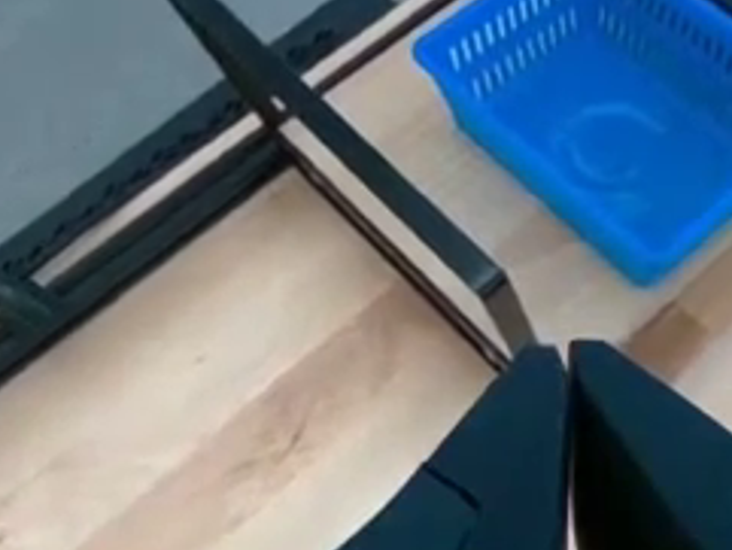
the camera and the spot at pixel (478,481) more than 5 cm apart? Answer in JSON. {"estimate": true}
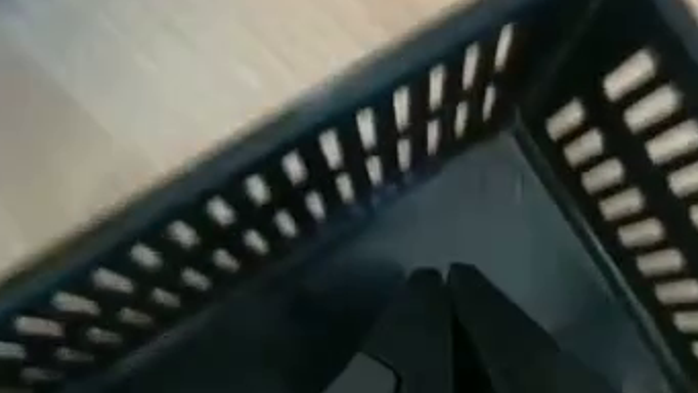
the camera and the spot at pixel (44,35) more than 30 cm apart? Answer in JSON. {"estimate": false}
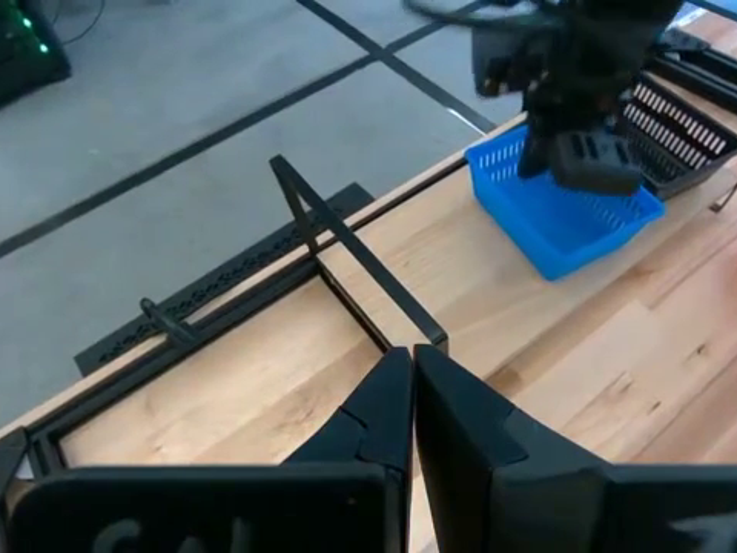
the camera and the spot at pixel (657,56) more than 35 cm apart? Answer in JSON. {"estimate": true}
